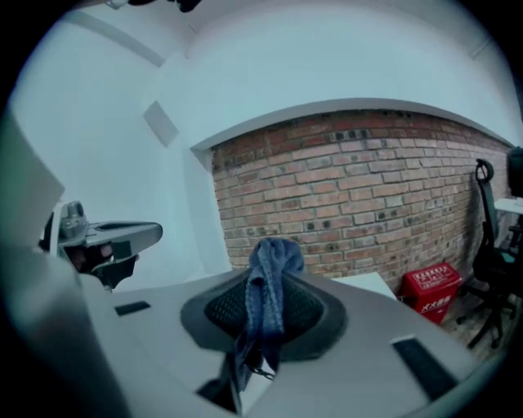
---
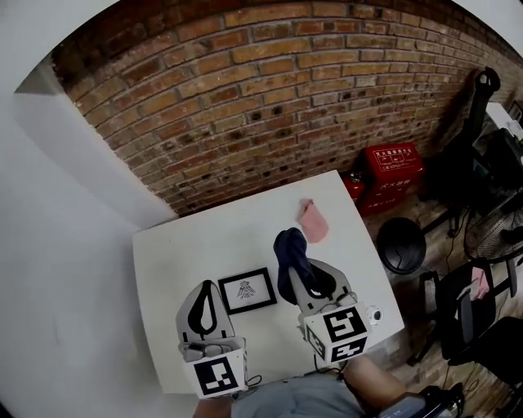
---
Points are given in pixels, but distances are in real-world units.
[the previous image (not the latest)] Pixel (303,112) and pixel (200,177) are 62.1 centimetres apart.
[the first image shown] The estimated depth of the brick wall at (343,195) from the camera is 52.5 centimetres.
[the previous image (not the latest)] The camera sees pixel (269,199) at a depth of 62.8 centimetres.
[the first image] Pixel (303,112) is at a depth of 45.1 centimetres.
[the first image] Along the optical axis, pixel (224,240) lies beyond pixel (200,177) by 9.7 centimetres.
